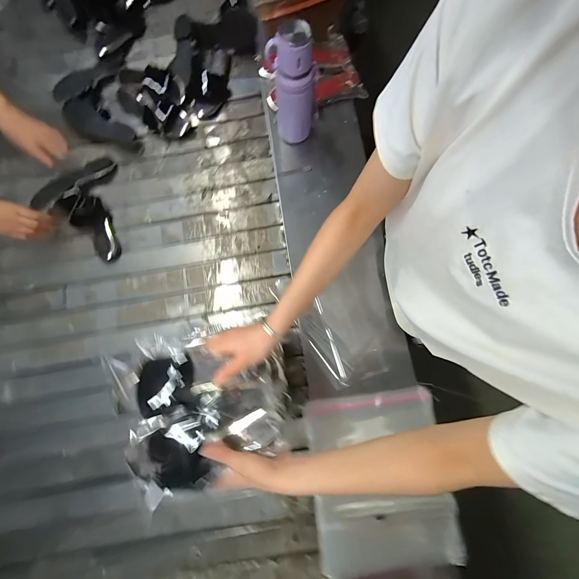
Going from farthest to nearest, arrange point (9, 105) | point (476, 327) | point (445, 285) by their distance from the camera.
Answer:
point (9, 105)
point (445, 285)
point (476, 327)

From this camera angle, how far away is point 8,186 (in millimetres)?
765

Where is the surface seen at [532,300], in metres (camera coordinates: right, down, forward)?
(0.189, 0.008, 0.206)

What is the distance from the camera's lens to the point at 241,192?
0.715 meters

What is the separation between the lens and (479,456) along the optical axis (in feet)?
0.896

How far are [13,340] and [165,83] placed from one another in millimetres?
769

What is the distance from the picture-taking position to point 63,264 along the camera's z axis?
0.683m

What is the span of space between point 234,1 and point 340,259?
810mm

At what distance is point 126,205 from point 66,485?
0.680 metres

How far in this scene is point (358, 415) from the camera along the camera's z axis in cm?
56.0

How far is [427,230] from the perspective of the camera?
0.284 metres

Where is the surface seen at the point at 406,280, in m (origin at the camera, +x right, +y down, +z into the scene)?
(0.169, -0.013, 0.382)

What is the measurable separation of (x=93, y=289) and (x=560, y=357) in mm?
848

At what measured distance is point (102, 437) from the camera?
0.609 meters

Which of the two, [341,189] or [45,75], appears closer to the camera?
[341,189]

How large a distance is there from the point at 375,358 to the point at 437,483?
31.6 centimetres

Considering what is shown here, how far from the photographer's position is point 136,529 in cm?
57.5

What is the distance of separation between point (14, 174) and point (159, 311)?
2.053ft

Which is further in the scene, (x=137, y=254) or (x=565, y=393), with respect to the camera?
(x=137, y=254)

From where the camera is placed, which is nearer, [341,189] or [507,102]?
[507,102]

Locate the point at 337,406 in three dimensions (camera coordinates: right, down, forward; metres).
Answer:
(0.104, 0.253, 0.573)

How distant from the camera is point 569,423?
0.198 m

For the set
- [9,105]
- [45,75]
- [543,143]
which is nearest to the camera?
[543,143]
